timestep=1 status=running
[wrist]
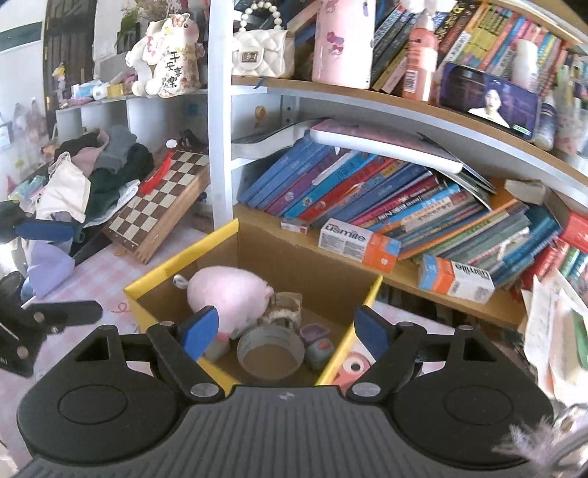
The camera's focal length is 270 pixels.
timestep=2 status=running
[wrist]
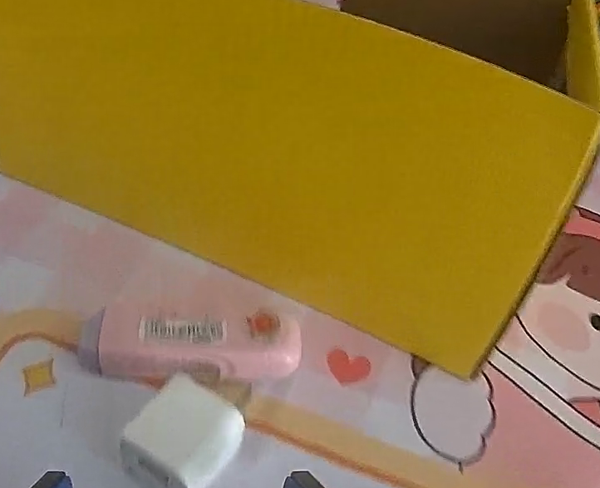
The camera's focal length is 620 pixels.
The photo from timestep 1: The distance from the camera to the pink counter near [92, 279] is 443 mm.
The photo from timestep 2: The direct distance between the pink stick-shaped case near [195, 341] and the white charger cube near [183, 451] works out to 45 mm.
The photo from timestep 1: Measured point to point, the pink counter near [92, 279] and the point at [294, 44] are 573 mm apart.
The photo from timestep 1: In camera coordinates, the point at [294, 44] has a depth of 372 mm.
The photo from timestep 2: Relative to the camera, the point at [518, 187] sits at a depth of 177 mm.
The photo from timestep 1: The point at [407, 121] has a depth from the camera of 514 mm.
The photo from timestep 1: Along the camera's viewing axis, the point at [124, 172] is 584 mm out.
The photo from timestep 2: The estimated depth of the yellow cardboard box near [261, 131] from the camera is 203 mm.
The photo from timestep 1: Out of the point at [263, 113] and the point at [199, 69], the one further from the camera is the point at [263, 113].
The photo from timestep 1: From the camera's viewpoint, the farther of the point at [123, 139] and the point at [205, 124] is the point at [205, 124].
